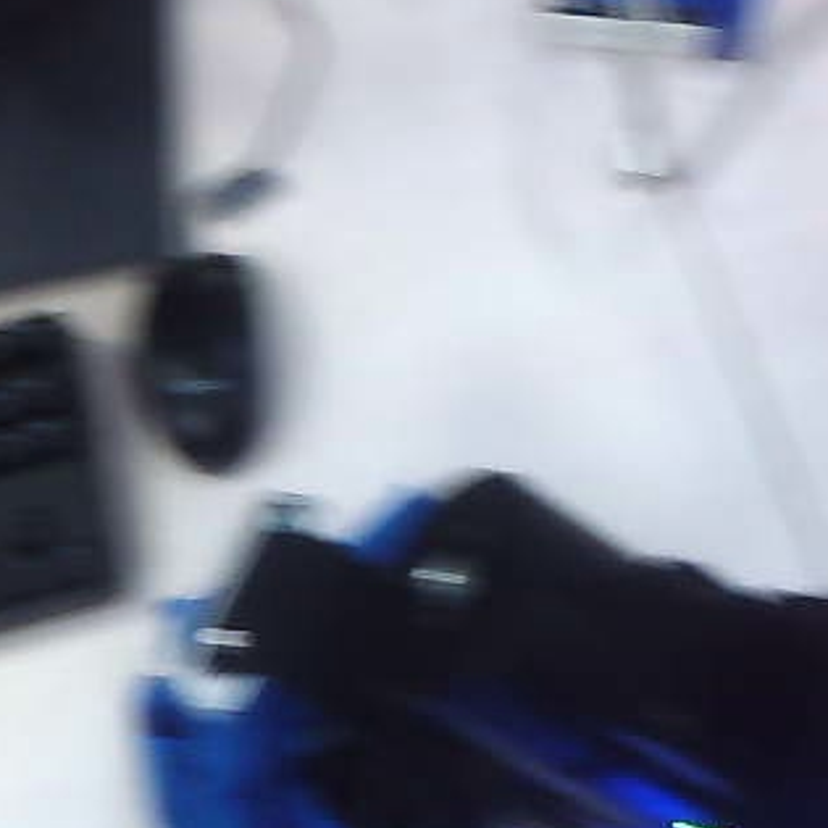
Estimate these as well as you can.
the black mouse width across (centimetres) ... 5.3
